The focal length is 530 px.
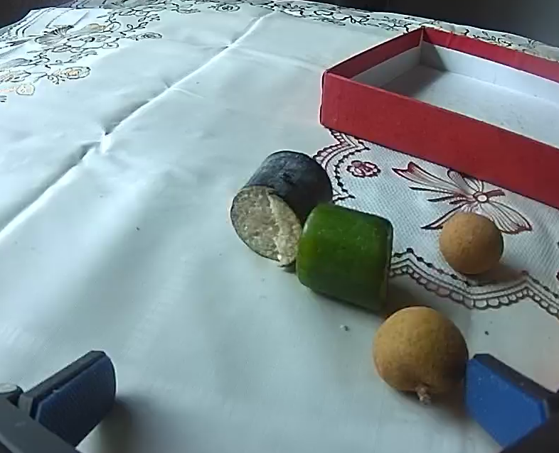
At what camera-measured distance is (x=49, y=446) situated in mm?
76

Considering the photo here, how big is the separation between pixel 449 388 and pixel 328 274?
0.057 m

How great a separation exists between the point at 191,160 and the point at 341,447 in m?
0.177

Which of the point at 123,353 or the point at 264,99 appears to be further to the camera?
the point at 264,99

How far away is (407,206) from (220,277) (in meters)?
0.103

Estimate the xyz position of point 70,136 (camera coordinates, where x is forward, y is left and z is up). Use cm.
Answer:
(29.5, 12.4, 5.3)

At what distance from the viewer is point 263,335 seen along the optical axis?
0.180 metres

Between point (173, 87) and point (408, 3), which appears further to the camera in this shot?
point (408, 3)

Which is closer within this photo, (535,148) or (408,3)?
(535,148)

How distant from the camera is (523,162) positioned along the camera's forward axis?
25.6 cm

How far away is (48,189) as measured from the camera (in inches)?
9.71

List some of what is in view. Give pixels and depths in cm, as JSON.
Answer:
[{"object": "green cylinder", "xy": [343, 256], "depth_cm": 17.9}, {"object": "brown longan", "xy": [420, 348], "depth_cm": 15.1}]

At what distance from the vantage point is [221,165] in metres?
0.271

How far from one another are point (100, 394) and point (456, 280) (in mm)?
146

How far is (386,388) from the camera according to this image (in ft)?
0.534

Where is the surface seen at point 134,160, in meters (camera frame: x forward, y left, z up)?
(0.272, 0.077, 0.035)

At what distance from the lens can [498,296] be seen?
7.98 inches

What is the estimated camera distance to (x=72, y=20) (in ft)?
1.741
